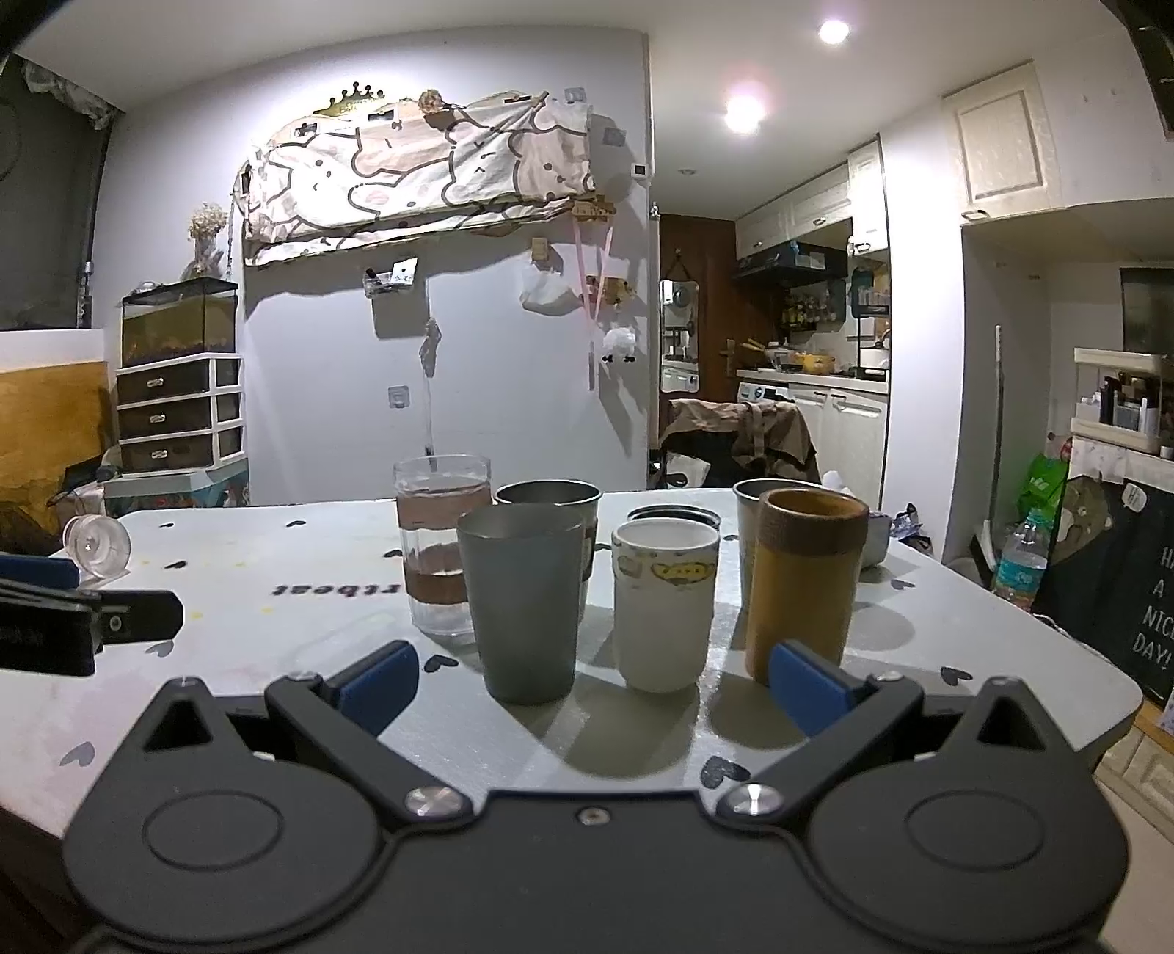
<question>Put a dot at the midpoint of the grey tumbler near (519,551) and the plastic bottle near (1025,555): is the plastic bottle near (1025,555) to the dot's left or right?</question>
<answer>right</answer>
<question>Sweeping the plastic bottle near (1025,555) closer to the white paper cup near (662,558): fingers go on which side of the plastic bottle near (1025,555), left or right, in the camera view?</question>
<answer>right</answer>
